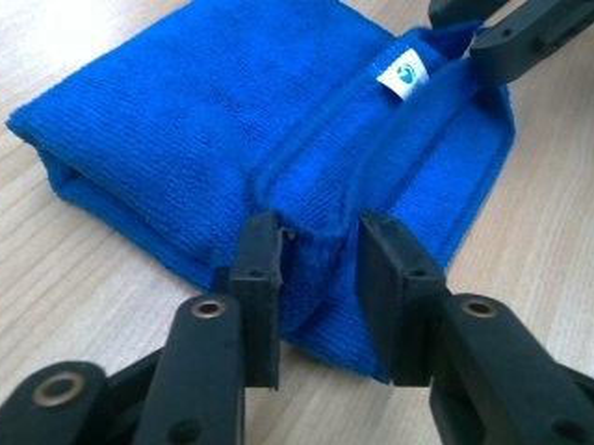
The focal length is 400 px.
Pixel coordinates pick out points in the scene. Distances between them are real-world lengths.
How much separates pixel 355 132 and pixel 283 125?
0.03 meters

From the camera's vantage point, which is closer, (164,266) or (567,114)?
(164,266)

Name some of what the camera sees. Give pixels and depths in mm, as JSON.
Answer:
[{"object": "small white label", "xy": [401, 75], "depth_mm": 150}]

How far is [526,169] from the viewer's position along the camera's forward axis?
17.9cm

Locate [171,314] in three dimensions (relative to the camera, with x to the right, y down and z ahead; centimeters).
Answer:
(-3.9, 2.9, 12.3)

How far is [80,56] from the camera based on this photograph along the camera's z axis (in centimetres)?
17.7

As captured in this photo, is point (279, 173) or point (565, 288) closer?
point (279, 173)

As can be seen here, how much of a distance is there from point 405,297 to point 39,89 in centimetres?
17.2

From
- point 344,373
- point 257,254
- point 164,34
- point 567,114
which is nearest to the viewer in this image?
point 257,254

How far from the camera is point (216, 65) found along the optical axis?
0.14 m

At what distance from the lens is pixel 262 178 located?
123 mm

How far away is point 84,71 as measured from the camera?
126 mm

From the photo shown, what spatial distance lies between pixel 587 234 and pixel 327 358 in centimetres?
12.2

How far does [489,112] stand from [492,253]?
0.06m

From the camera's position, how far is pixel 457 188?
154 mm

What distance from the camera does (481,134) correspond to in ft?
0.56

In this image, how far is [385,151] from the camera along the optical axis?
0.458 feet

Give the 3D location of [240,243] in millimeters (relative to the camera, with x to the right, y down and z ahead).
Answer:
(-12, 4, 83)
